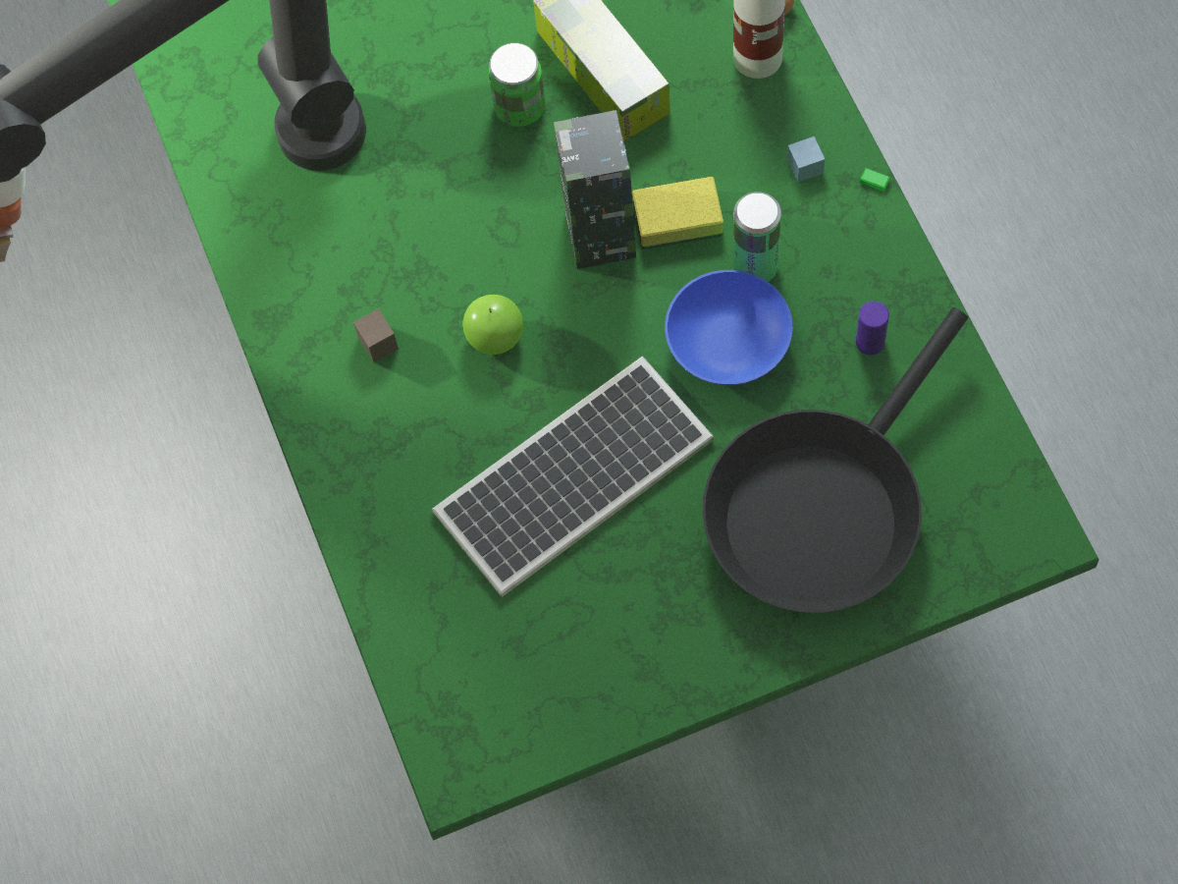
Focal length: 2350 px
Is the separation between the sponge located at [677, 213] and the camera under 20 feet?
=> yes
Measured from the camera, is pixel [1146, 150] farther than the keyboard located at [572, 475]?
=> yes
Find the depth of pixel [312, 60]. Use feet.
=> Estimated at 8.7 feet.
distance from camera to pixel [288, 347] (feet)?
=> It's 9.0 feet away.
